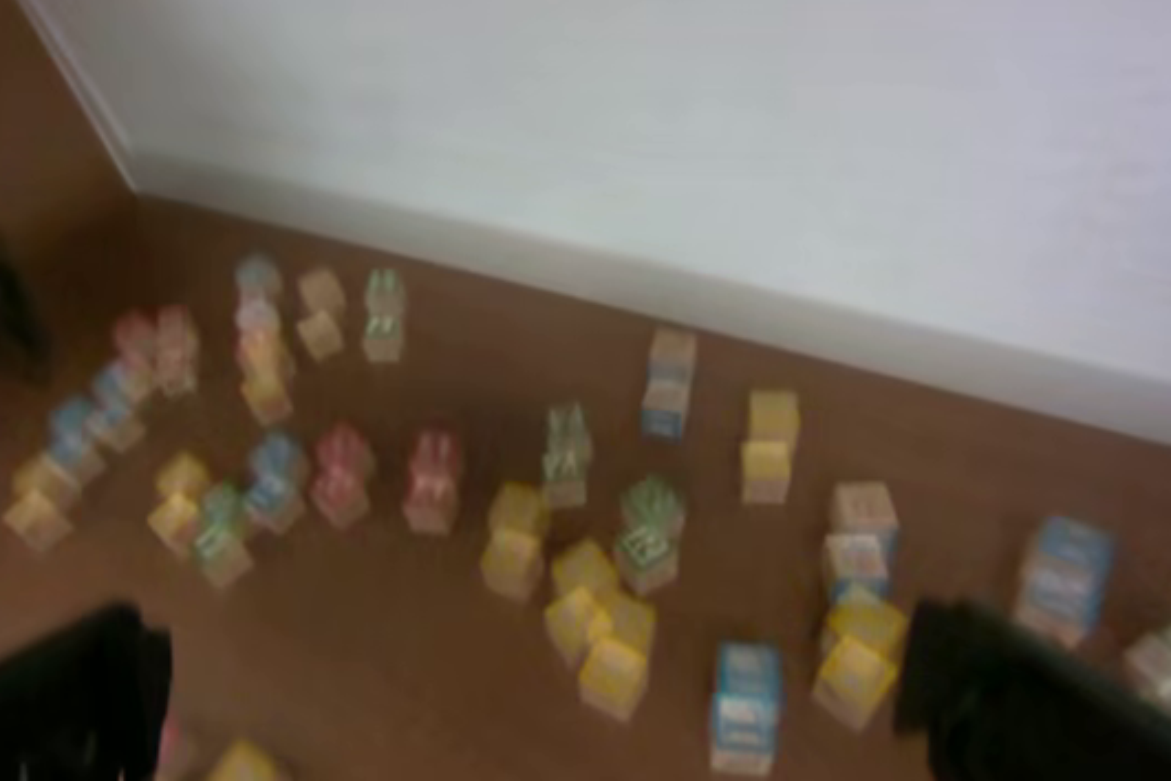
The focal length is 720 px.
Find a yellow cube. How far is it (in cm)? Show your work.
Pixel: (581, 570)
Opposite edges: (551, 570), (613, 563)
Size in the image = √((613 − 551)² + (570 − 563)²) = 62 px
Real size ≈ 4.1 cm
Depth = focal length × real size / size in the image = 720 × 4.1 / 62 = 47.6 cm
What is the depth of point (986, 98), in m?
0.422
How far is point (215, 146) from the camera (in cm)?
86.7
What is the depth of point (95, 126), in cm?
96.4
